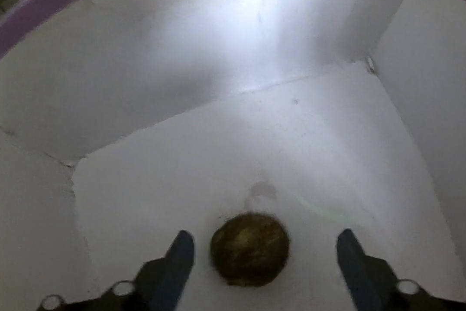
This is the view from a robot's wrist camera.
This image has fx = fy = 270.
Teleop here, how wide is the round brown fruit so I can set the jaws? Give it in inches. Probably around 1.8 inches.
What is the distance between the camera and the round brown fruit? Give it in inches. The round brown fruit sits about 5.5 inches away.
Camera-to-box range? Give it in inches. Depth: 5.4 inches.
